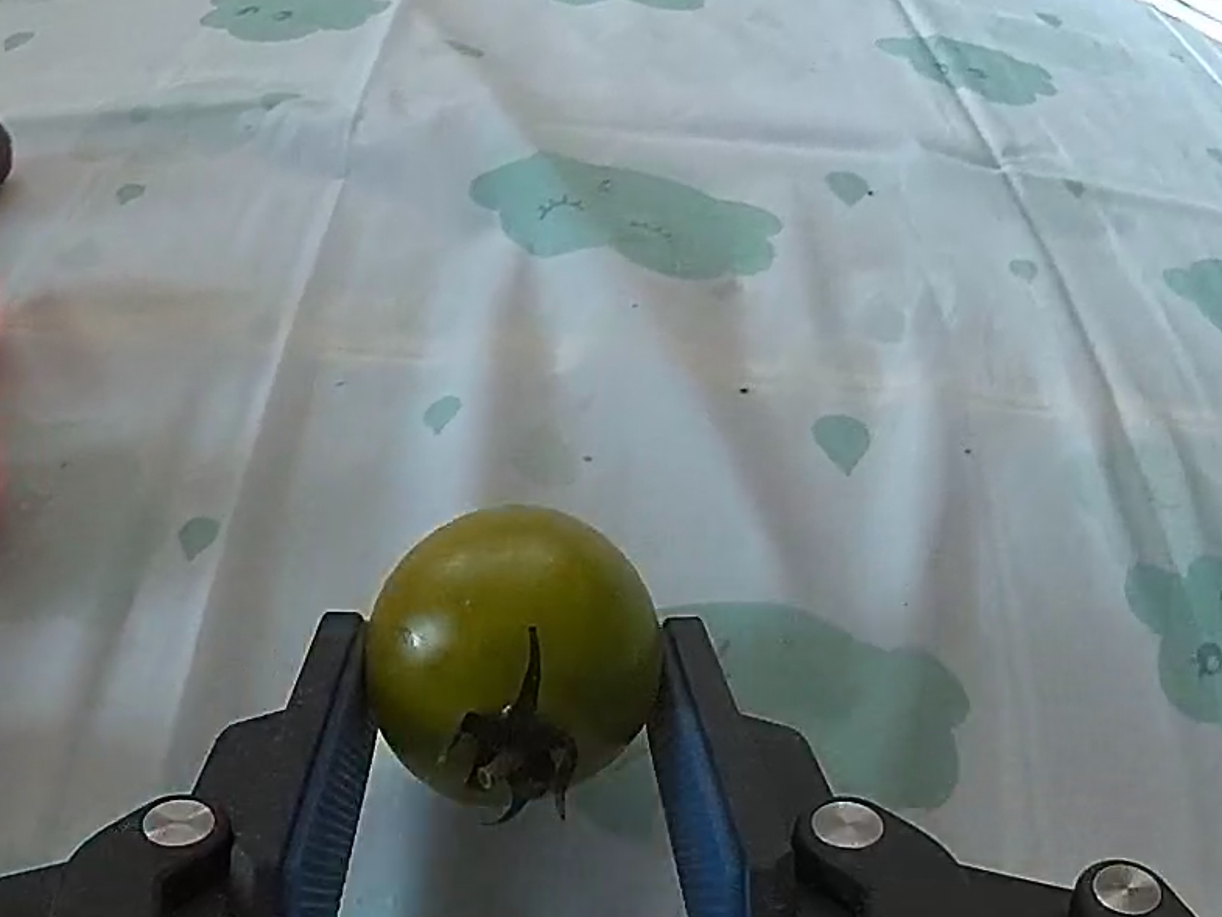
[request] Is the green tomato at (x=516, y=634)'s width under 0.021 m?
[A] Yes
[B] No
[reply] B
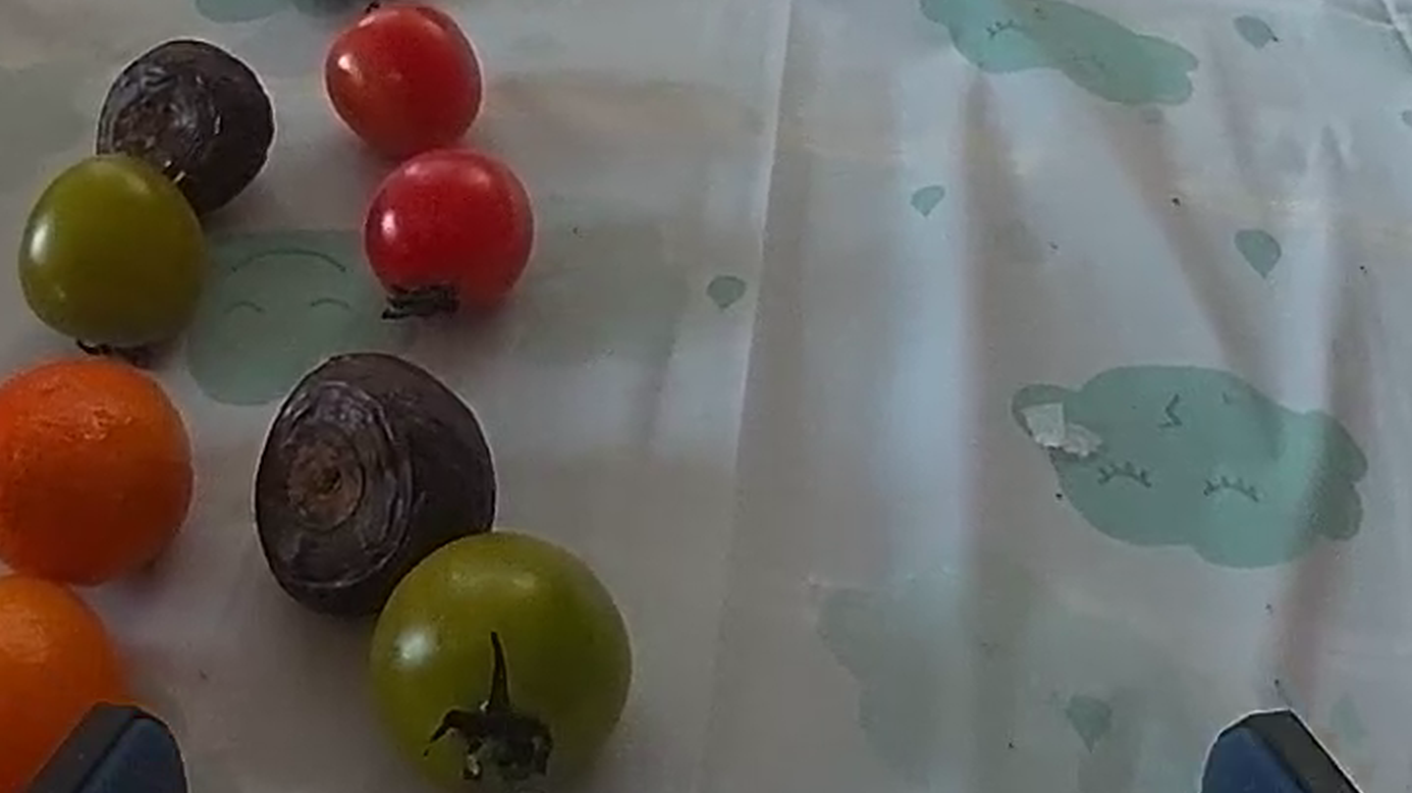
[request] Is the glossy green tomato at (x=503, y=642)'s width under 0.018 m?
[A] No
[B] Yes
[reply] A
